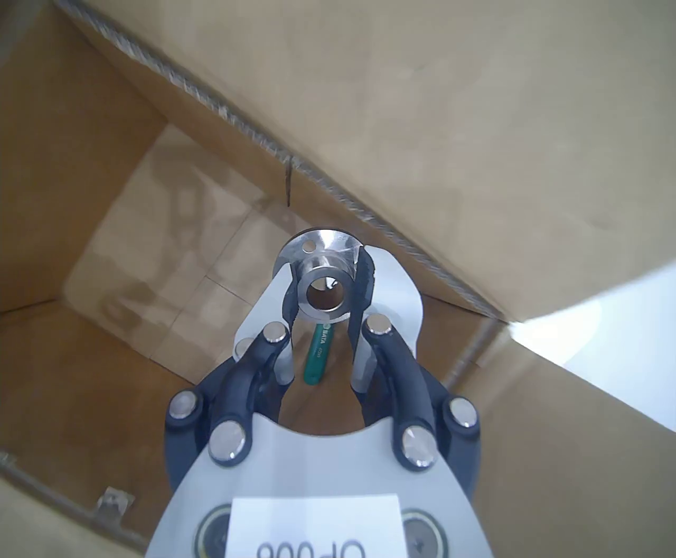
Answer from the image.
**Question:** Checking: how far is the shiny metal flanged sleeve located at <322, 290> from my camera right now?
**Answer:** 13.7 cm

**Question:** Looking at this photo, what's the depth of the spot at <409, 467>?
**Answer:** 5.3 cm

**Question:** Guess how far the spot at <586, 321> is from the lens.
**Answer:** 33.7 cm

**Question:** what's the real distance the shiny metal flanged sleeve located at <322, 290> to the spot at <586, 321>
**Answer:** 43.0 cm

